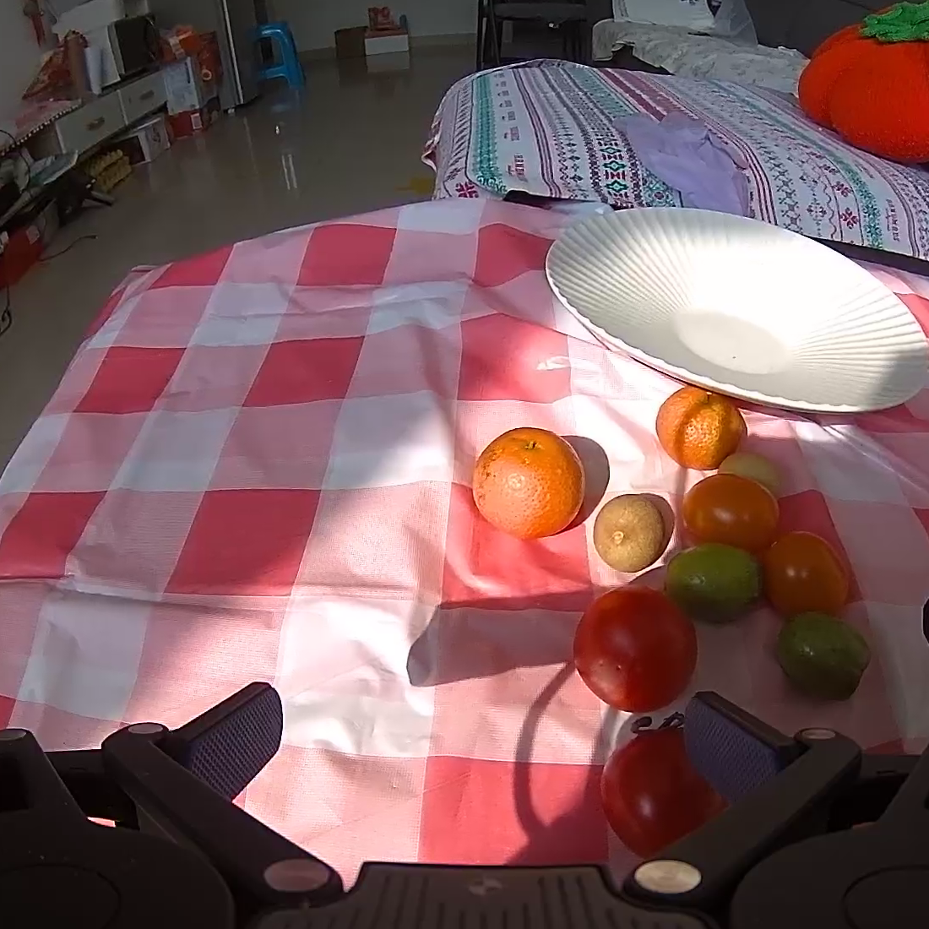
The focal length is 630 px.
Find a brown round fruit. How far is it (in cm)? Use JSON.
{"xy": [629, 531], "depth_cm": 21.9}
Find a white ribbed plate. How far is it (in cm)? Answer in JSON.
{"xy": [739, 307], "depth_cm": 33.4}
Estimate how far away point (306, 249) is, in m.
0.364
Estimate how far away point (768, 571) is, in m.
0.208
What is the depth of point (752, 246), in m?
0.343
